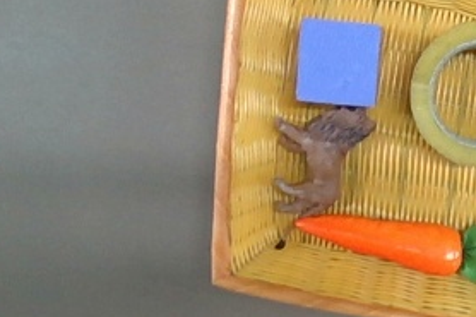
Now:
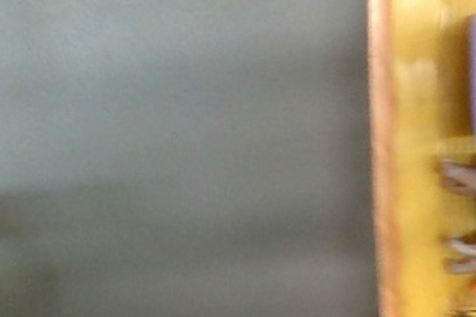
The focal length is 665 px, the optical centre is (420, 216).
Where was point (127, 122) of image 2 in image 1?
[45, 66]
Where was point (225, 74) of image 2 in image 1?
[127, 40]
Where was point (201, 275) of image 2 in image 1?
[83, 194]
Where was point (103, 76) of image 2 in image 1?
[33, 28]
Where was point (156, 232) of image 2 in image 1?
[53, 155]
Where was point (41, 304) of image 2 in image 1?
out of view
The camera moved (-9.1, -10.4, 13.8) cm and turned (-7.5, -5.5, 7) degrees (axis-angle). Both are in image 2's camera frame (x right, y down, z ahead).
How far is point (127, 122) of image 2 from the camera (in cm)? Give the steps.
Same point in image 1: (45, 66)
Lens distortion: small
With the camera's turn undone = (45, 66) rotated by (7.5, 5.5, -7) degrees = (94, 24)
Shift in y = 24 - 122 = -98 px
Pixels from centre = 24 - 216 = -192 px
Depth = (focal length * move down - pixels from centre * move ahead) / shift = (665 * (-10.4) - (-192) * 13.8) / (-98) = (-6916 - (-2649.6)) / (-98) = -4266.4 / (-98) = 43.5 cm
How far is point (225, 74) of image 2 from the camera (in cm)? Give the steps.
Same point in image 1: (127, 40)
Lens distortion: small
With the camera's turn undone = (127, 40) rotated by (7.5, 5.5, -7) degrees = (166, -14)
Shift in y = -14 - 74 = -88 px
Pixels from centre = -14 - 216 = -230 px
Depth = (focal length * move down - pixels from centre * move ahead) / shift = (665 * (-10.4) - (-230) * 13.8) / (-88) = (-6916 - (-3174)) / (-88) = -3742 / (-88) = 42.5 cm
